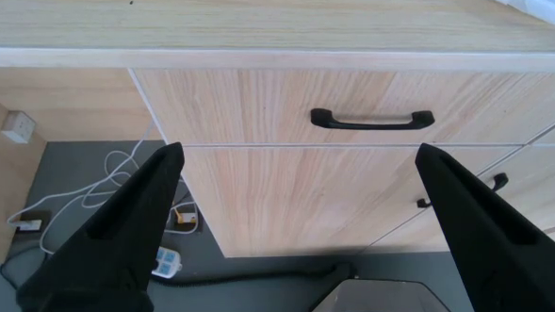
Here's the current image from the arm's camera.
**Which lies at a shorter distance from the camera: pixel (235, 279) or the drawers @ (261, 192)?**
drawers @ (261, 192)

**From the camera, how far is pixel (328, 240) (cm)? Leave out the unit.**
77.7

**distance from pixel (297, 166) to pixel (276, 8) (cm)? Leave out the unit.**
19.7

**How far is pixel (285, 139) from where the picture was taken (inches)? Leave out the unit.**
13.3

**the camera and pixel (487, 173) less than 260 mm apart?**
No

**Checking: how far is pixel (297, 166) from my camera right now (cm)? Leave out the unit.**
39.8

